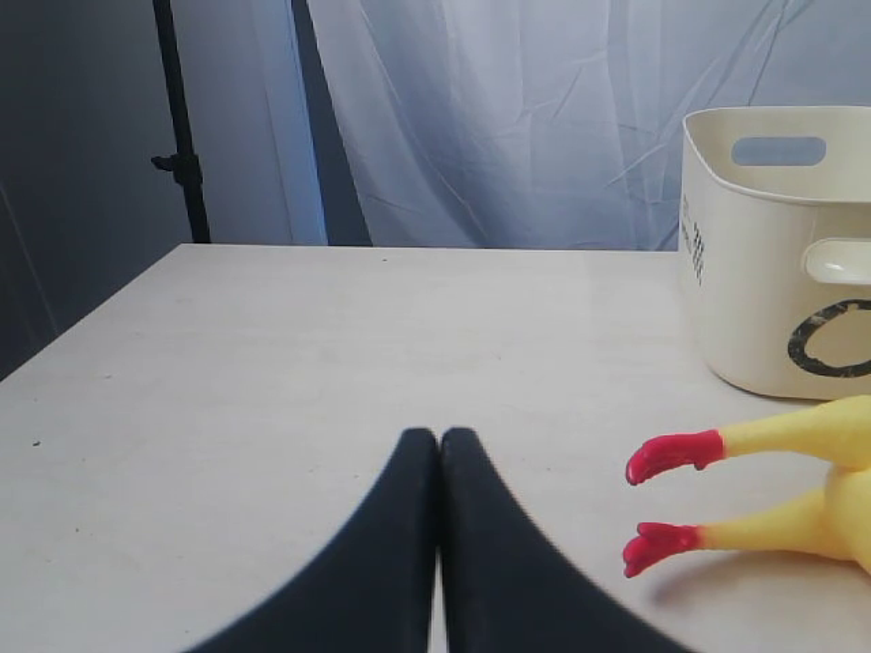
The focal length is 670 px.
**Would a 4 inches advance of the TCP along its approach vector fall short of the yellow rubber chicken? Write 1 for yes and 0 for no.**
1

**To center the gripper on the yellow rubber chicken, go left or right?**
Right

